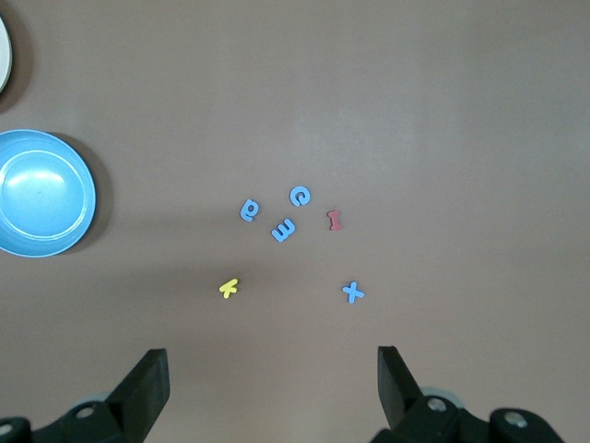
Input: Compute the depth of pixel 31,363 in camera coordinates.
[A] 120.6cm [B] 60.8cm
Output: B
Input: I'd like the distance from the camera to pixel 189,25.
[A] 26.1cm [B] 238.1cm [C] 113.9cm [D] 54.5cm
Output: D
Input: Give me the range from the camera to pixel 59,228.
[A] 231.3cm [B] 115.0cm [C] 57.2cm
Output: C
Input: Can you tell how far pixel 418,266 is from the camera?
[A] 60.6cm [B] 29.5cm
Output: A
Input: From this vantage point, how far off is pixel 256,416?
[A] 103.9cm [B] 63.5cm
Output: B
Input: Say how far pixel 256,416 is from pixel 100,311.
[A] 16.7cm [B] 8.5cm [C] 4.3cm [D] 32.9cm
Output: D
